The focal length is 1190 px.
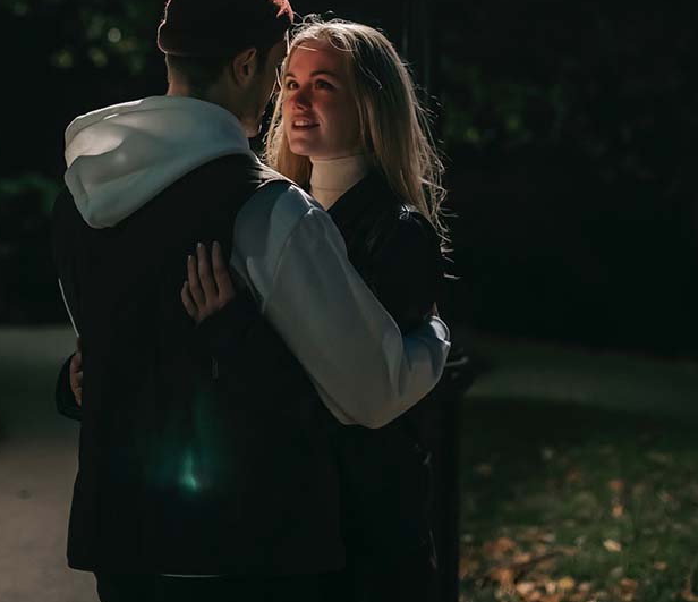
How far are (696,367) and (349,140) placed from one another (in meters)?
12.0

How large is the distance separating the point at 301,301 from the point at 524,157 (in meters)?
14.0

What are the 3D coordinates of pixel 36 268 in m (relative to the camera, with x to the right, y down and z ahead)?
(-4.86, -0.51, 18.35)

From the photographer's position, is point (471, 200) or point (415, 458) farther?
point (471, 200)

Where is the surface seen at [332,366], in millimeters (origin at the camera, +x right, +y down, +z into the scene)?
(-28, 113, 2052)

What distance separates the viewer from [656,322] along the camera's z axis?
618 inches

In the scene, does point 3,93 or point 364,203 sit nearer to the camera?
point 364,203

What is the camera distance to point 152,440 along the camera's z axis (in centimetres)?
209

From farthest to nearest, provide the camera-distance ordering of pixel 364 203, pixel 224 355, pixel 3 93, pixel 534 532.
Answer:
pixel 3 93 > pixel 534 532 > pixel 364 203 > pixel 224 355

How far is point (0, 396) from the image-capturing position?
10.3 metres

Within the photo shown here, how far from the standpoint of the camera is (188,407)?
6.79ft

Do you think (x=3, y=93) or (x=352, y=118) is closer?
(x=352, y=118)

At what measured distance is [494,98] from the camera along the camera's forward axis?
10.7 meters

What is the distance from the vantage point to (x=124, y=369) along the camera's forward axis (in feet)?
6.90

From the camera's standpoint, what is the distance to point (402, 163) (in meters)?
2.55

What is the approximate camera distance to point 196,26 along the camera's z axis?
213cm

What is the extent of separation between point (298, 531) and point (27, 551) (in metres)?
4.03

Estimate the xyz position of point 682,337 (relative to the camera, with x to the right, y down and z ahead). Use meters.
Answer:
(4.36, 0.47, 15.65)

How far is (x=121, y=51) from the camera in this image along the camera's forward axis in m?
9.70

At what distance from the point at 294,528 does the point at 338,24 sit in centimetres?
112

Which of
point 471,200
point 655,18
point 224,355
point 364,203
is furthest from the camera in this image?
point 471,200

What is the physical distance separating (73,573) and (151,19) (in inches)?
195

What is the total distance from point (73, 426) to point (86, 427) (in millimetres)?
6980
